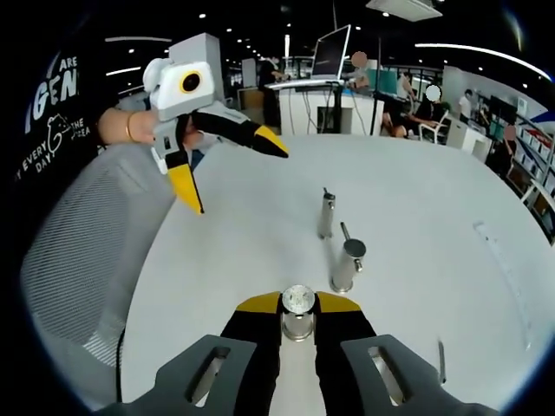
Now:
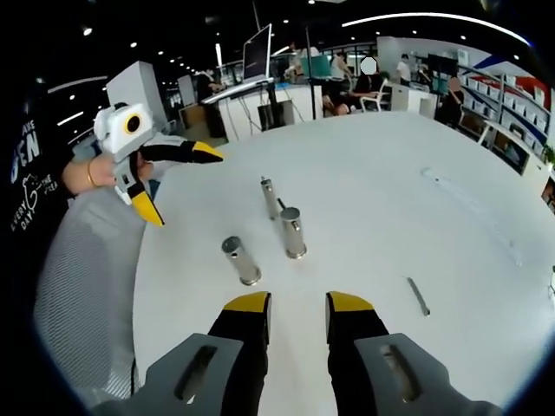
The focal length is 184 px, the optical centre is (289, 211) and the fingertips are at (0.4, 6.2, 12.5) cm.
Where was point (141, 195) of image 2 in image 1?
[182, 168]
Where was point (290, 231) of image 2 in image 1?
[347, 267]
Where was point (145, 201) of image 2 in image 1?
[185, 177]
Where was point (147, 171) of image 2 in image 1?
[195, 140]
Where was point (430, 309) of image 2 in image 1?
[446, 379]
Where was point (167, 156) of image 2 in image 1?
[223, 131]
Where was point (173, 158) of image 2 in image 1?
[229, 136]
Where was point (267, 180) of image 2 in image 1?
[330, 195]
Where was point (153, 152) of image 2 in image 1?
[206, 122]
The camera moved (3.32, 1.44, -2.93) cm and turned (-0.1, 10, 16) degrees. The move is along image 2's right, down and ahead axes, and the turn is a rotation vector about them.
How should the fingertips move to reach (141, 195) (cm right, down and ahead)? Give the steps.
In image 1: (182, 168)
Lens distortion: too large to triangulate
Estimated depth: about 16.4 cm
Right of the camera: about -17.3 cm
Down from the camera: about -1.8 cm
Offset = (right, down, depth) - fingertips = (-17.3, -1.8, 16.4) - (0.4, 6.2, 12.5) = (-17.7, -8.0, 3.9) cm
If I closed now, would that point be between the fingertips? no
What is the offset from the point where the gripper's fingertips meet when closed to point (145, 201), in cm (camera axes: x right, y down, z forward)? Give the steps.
In image 1: (185, 177)
Lens distortion: too large to triangulate
Estimated depth: about 16.6 cm
Right of the camera: about -16.8 cm
Down from the camera: about -1.1 cm
Offset = (right, down, depth) - fingertips = (-16.8, -1.1, 16.6) - (0.4, 6.2, 12.5) = (-17.2, -7.3, 4.1) cm
If I closed now, would that point be between the fingertips? no
